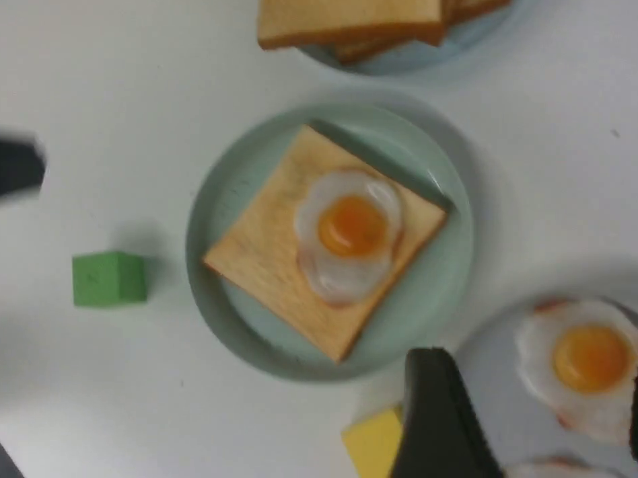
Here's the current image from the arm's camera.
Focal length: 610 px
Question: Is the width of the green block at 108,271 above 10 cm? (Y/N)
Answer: N

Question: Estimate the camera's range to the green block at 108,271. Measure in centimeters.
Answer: 40.7 cm

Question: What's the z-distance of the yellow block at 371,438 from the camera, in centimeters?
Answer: 34.6 cm

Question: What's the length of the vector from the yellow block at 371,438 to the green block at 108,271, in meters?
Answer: 0.201 m

